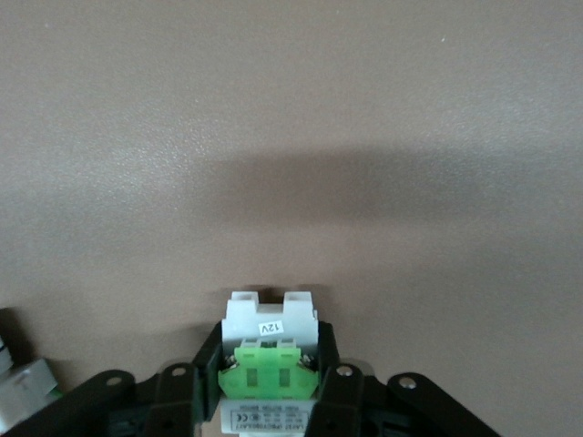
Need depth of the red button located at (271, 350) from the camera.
13.1 cm.
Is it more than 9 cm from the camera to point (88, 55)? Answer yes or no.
Yes.
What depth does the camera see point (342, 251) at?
15.4 cm.
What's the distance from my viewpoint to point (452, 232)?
15.5 cm.
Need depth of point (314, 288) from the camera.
15.6 cm.
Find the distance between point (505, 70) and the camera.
14.7 cm.
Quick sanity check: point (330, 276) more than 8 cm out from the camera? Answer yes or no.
Yes.
